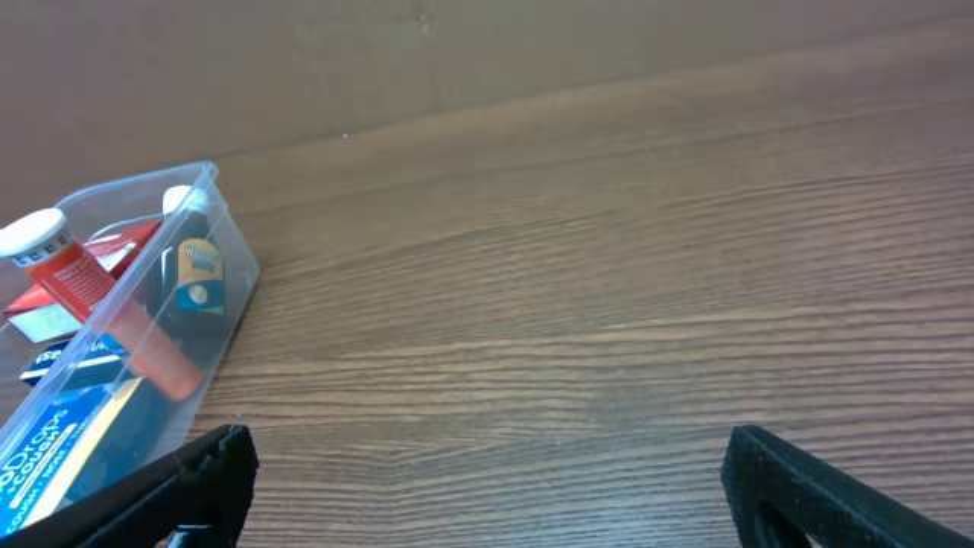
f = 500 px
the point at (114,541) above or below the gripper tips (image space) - below
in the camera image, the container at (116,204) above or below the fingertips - above
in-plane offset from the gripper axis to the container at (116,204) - 30 cm to the left, then 4 cm down
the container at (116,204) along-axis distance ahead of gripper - 31 cm
